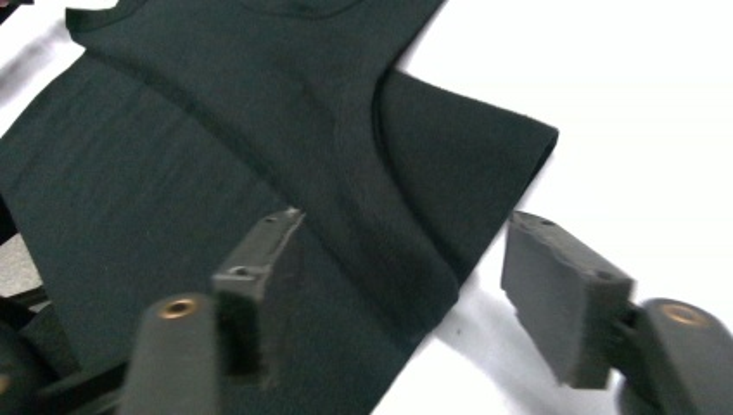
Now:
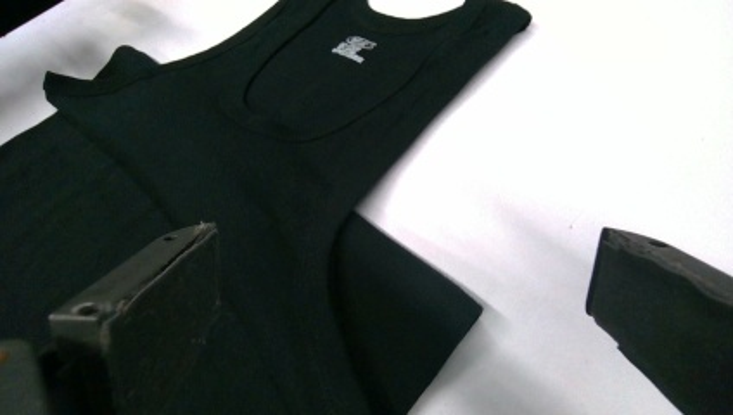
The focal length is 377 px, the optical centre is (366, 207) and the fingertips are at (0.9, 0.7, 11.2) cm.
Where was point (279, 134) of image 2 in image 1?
[302, 10]
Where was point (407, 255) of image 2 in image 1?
[459, 98]
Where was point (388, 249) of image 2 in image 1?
[435, 96]
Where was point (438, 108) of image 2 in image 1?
out of view
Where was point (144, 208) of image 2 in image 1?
[176, 117]
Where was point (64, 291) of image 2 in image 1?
[114, 204]
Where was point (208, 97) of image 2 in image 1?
out of view
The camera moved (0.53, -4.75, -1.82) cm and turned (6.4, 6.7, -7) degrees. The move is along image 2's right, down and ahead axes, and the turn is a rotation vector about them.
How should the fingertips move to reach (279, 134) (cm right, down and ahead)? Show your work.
In image 1: (302, 10)
Lens distortion: small
Corrected for the turn = (302, 10) rotated by (-6.4, -6.7, 7) degrees = (282, 48)
Shift in y = 48 - 134 = -86 px
Pixels from centre = 48 - 207 = -159 px
Depth = (focal length × move down - pixels from centre × move ahead) / shift = (377 × (-4.75) - (-159) × (-1.82)) / (-86) = (-1790.75 - 289.38) / (-86) = -2080.13 / (-86) = 24.2 cm
Right of the camera = (x - centre x) × depth / focal length = (279 - 366) × 24.2 / 377 = -5.6 cm
Down from the camera = (y - centre y) × depth / focal length = (134 - 207) × 24.2 / 377 = -4.7 cm
Offset = (right, down, depth) - fingertips = (-5.6, -4.7, 24.2) - (0.9, 0.7, 11.2) = (-6.5, -5.4, 13.0) cm
Between the fingers? no
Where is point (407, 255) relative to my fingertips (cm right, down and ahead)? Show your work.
In image 1: (459, 98)
Lens distortion: small
Corrected for the turn = (459, 98) rotated by (-6.4, -6.7, 7) degrees = (421, 153)
Shift in y = 153 - 255 = -102 px
Pixels from centre = 153 - 207 = -54 px
Depth = (focal length × move down - pixels from centre × move ahead) / shift = (377 × (-4.75) - (-54) × (-1.82)) / (-102) = (-1790.75 - 98.28) / (-102) = -1889.03 / (-102) = 18.5 cm
Right of the camera = (x - centre x) × depth / focal length = (407 - 366) × 18.5 / 377 = 2.0 cm
Down from the camera = (y - centre y) × depth / focal length = (255 - 207) × 18.5 / 377 = 2.4 cm
Offset = (right, down, depth) - fingertips = (2.0, 2.4, 18.5) - (0.9, 0.7, 11.2) = (1.1, 1.7, 7.3) cm
Between the fingers? no
